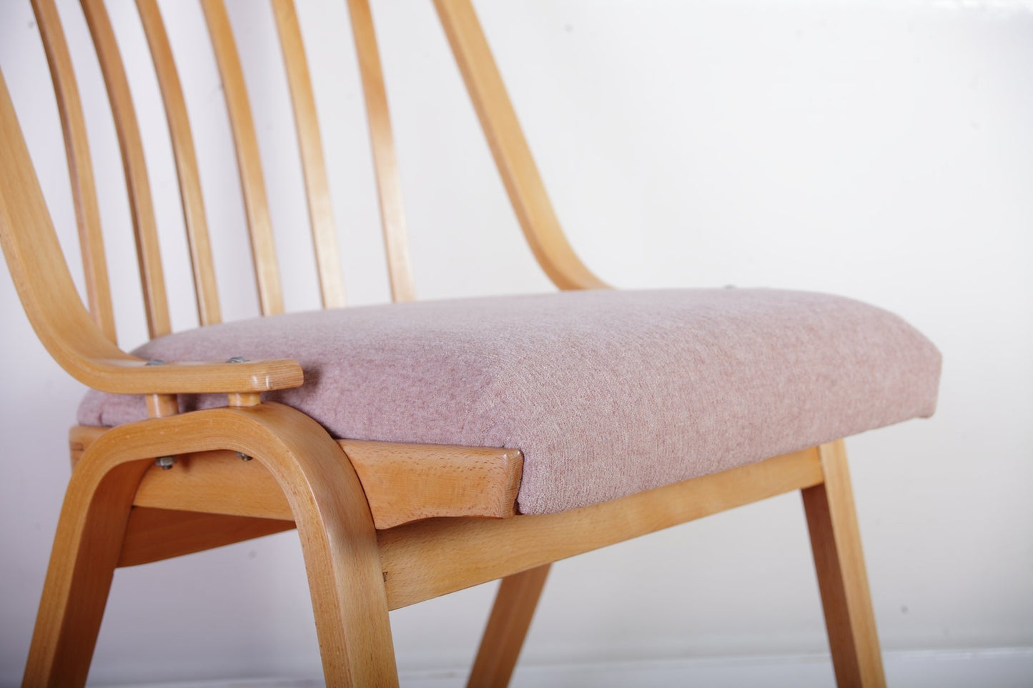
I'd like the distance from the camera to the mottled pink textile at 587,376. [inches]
38.6 in
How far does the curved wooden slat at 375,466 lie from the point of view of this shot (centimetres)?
99.8 cm
